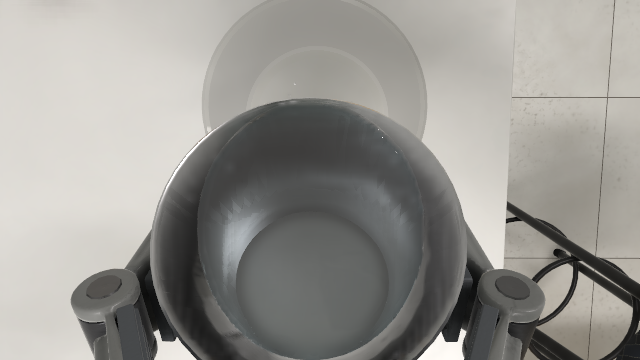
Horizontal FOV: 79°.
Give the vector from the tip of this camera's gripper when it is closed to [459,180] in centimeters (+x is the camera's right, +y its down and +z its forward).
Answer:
(10.3, -1.8, 14.4)

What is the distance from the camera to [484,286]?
9.5 cm

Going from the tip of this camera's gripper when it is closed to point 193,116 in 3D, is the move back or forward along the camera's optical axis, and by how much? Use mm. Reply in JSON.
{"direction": "forward", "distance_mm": 140}

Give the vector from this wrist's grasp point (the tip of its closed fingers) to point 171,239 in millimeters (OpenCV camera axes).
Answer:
(-37, -2, -30)

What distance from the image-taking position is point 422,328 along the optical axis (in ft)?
0.310

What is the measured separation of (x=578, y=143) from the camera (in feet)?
3.903

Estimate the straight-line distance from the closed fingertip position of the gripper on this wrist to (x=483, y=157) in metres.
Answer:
0.189

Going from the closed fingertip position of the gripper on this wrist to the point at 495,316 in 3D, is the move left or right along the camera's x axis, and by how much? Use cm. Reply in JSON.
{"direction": "right", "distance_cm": 4.3}

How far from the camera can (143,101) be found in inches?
10.80

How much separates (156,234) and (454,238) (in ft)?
0.250

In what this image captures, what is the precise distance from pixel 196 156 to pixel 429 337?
0.076m

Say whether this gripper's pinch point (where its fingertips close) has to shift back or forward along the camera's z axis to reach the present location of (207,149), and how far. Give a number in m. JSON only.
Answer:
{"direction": "back", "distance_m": 0.023}

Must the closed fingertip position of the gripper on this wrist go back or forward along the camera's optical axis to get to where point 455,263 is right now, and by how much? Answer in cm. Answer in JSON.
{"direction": "back", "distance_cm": 3.8}

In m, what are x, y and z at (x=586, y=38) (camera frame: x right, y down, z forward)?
(0.795, -0.422, 1.158)

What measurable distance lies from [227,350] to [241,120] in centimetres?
6.3

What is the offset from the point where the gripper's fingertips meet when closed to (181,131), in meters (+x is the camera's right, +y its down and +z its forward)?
(-0.096, -0.053, 0.141)

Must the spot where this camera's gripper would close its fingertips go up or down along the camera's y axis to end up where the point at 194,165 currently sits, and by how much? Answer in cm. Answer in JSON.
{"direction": "up", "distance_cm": 2.3}

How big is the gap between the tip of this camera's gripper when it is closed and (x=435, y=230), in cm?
4.3

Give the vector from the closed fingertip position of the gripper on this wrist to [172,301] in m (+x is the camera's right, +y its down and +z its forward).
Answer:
(-0.033, 0.011, -0.041)

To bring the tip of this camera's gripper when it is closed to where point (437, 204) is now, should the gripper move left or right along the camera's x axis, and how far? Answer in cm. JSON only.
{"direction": "right", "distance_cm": 3.6}
